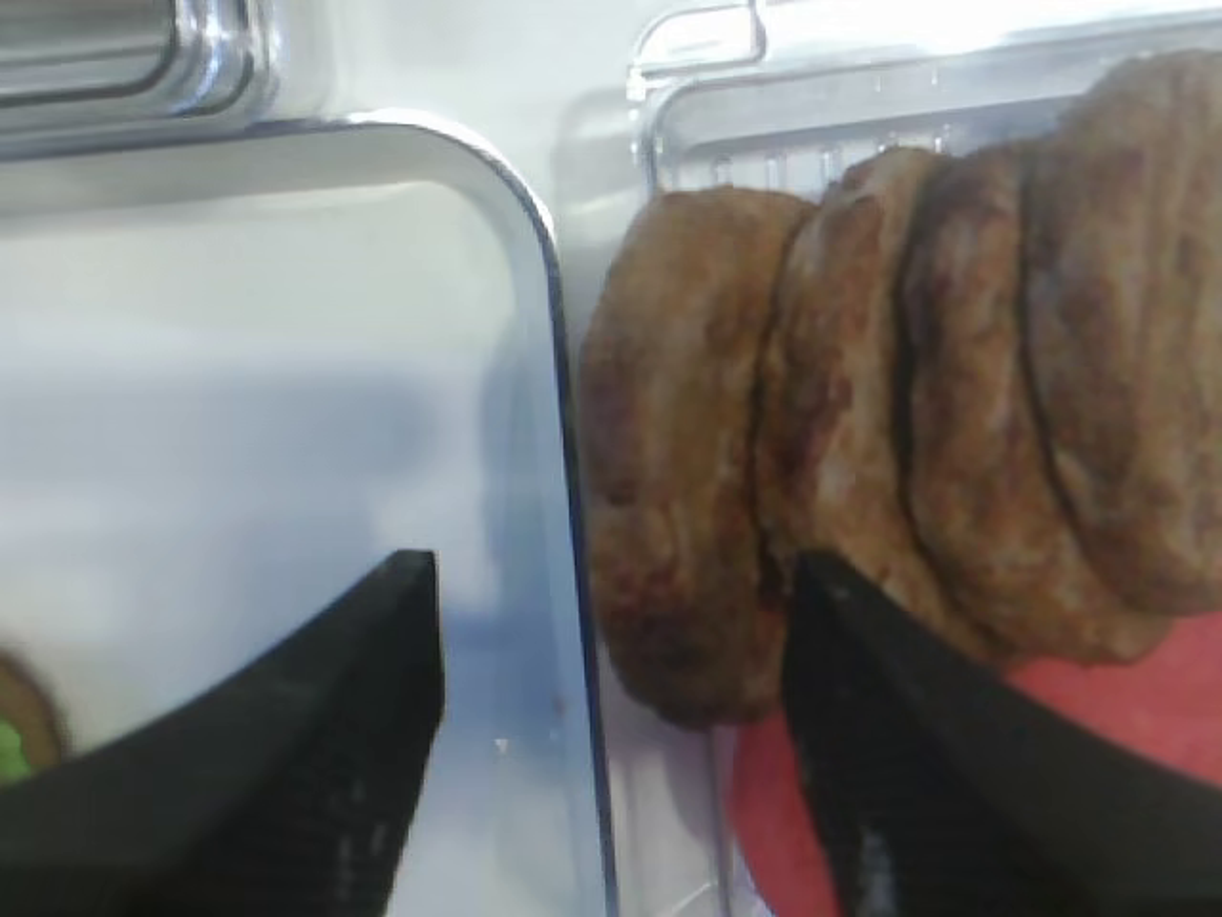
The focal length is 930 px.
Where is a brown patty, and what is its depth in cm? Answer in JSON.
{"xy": [995, 530], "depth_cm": 13.6}
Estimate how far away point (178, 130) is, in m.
0.16
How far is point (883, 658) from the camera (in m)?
0.09
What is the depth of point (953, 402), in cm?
13.5
